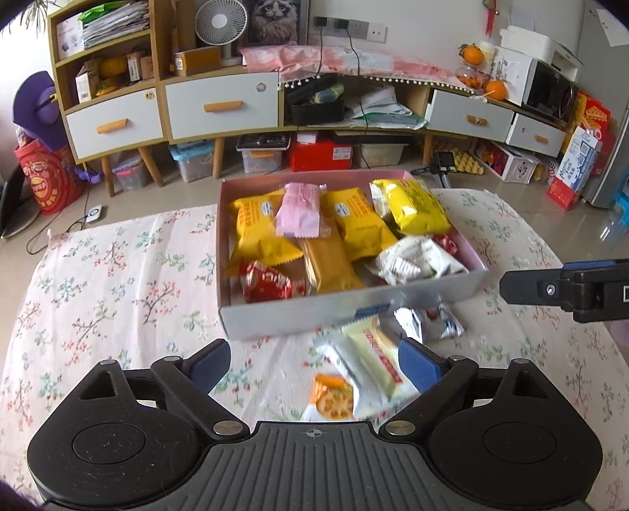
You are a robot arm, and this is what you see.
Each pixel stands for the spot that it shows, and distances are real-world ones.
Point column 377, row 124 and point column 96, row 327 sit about 99.7 cm from each other.
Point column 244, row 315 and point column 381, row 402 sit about 11.9 cm from each other.
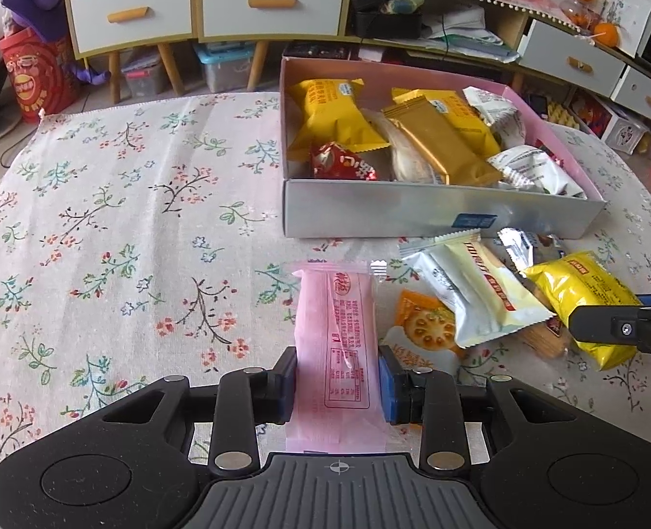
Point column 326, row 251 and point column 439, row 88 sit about 23.6 cm from each other.
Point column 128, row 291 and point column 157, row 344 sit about 4.3 cm from each other.
